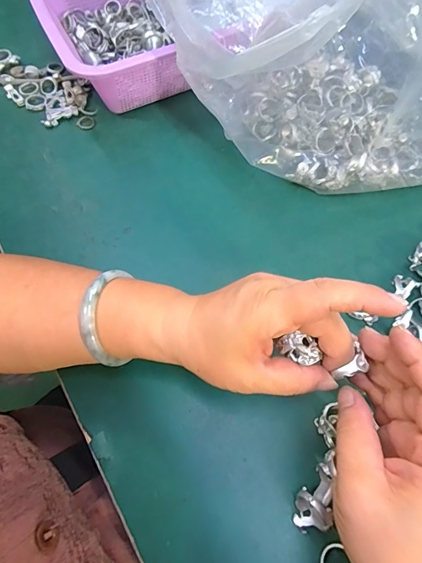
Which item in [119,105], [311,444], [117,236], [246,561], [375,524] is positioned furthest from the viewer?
[119,105]

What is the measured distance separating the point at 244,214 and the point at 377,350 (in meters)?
0.190

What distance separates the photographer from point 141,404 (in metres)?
0.295

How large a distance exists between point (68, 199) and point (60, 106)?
133 mm

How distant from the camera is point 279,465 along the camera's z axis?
0.279 meters

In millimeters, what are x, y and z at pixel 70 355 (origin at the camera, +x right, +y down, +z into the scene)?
(-101, 50, 271)

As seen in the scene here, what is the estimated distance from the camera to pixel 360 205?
365mm

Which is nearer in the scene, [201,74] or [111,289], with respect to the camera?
[111,289]

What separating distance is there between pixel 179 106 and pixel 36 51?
0.690 ft

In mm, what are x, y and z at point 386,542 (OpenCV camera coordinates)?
(80, 117, 182)

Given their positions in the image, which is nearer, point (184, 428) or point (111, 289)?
point (111, 289)

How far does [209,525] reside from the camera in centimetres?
26.5

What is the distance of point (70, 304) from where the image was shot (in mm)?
256

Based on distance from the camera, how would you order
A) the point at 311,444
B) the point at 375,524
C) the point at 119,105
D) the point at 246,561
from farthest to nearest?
the point at 119,105 > the point at 311,444 > the point at 246,561 > the point at 375,524

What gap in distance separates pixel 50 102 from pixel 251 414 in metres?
0.399

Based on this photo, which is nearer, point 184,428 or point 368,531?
point 368,531

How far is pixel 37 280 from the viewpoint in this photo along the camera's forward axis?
10.41 inches

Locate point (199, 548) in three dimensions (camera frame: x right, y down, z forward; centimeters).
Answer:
(-0.8, 17.2, 26.1)

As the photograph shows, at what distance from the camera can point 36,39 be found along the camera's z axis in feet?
1.512

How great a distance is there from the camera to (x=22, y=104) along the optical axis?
1.350 feet

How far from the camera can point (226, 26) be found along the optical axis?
338 millimetres

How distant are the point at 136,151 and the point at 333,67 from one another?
0.228m

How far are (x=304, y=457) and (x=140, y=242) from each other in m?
0.226
